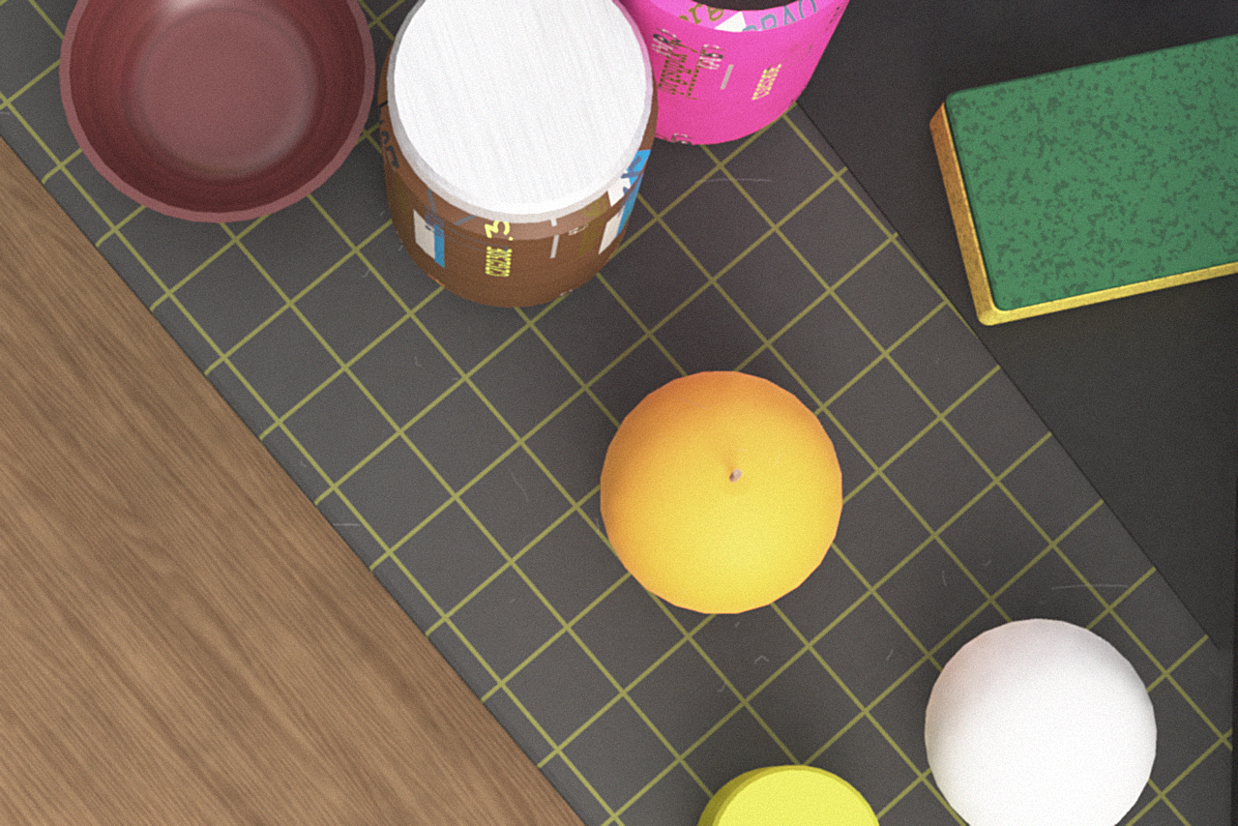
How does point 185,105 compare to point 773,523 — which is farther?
point 185,105

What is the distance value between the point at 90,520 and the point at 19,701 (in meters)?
0.108

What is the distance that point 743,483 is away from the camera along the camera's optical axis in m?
0.682

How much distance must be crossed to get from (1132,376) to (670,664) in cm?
17.1

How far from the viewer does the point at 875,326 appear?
29.88 inches

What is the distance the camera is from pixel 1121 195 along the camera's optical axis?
73.9 centimetres

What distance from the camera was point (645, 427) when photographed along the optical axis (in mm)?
695

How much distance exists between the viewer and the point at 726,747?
0.736m

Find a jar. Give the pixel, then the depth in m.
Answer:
[515, 141], 0.638 m

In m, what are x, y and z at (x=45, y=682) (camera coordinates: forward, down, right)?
(1.361, 0.151, -0.321)

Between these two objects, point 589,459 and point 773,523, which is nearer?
point 773,523

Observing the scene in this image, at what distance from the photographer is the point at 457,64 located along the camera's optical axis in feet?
2.101

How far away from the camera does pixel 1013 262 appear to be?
73.3 centimetres

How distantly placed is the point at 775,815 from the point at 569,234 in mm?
176

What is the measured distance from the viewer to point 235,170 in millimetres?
748

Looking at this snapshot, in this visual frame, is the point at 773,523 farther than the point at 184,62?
No

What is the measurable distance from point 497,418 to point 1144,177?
211 mm

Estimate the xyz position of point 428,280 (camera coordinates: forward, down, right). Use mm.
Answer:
(752, -41, -59)
